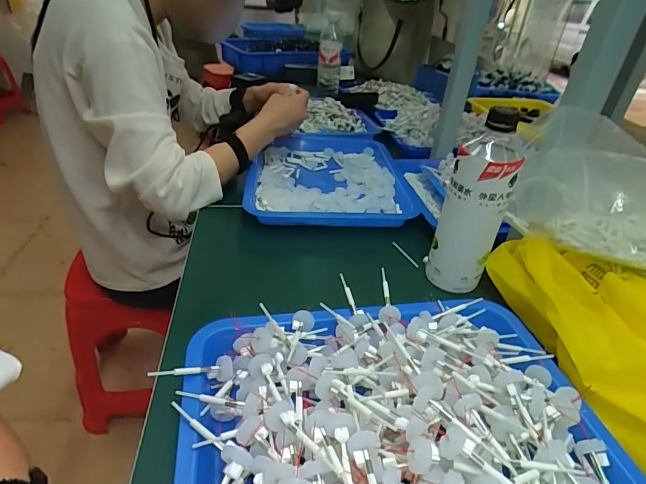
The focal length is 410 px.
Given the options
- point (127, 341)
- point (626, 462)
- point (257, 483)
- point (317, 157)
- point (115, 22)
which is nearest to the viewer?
point (257, 483)

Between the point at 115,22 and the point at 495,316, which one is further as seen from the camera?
the point at 115,22

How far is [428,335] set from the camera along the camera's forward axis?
1.197 feet

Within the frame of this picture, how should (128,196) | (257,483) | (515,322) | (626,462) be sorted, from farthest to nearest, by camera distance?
1. (128,196)
2. (515,322)
3. (626,462)
4. (257,483)

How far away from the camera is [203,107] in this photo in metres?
0.908

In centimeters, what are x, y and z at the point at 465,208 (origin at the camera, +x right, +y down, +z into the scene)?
(15.7, -3.6, 44.6)

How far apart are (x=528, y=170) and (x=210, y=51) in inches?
76.54

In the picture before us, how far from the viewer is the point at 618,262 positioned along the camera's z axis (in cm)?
39.4

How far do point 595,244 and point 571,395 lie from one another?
170mm

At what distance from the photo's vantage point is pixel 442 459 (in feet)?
0.827

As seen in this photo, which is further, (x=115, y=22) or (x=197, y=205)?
(x=197, y=205)

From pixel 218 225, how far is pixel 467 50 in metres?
0.519

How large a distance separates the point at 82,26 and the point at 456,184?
1.638 feet

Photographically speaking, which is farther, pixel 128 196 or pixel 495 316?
pixel 128 196

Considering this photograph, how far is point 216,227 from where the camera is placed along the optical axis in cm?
59.8

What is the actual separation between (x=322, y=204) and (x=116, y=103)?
1.023ft

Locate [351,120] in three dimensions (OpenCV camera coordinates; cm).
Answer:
(6.7, -29.1, 96.7)

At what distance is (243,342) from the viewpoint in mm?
364

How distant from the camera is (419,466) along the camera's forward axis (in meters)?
0.249

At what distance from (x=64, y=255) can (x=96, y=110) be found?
142.9 cm

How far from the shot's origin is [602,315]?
1.213ft

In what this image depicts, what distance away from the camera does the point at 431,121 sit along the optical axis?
0.884 metres

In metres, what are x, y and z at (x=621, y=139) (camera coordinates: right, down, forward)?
(0.345, -0.118, 0.468)
